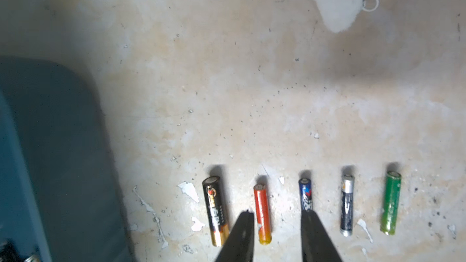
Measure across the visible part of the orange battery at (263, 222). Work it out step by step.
True size: about 4.5 cm
Edges: (259, 183), (266, 244)
Size in pixels = sqrt((266 - 259)^2 + (244 - 183)^2) = 61 px
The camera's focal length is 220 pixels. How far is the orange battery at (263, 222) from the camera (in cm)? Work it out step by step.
Distance from the camera = focal length * true size / size in pixels = 220 * 4.5 / 61 = 16.2 cm
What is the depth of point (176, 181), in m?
0.184
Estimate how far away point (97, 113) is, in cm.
18.1
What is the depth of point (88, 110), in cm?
17.0
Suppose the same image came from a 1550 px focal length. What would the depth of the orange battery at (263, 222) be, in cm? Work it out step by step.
Distance from the camera = focal length * true size / size in pixels = 1550 * 4.5 / 61 = 114.3 cm
